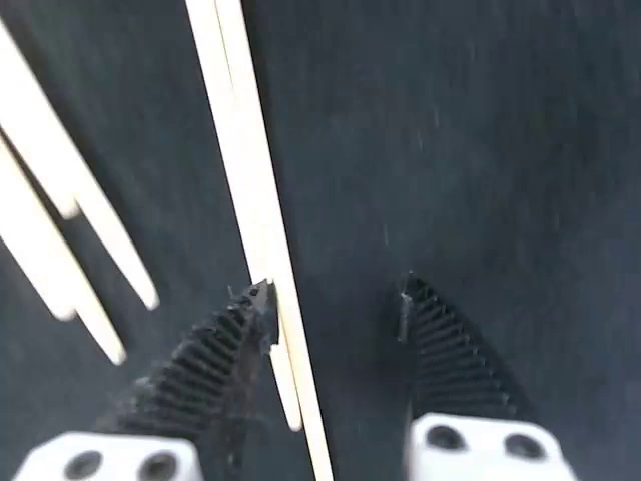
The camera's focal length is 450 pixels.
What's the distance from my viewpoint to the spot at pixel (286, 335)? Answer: 0.136 metres.
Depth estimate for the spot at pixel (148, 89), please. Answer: 0.106 metres.
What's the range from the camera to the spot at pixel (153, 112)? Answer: 0.108 metres.
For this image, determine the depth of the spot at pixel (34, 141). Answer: 0.107 metres.
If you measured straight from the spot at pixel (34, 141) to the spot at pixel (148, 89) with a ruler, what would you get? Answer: 0.030 metres.
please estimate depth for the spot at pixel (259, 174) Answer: 0.118 metres.
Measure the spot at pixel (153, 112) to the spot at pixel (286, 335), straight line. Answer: 0.072 metres.
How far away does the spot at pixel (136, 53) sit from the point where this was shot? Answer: 0.103 metres.
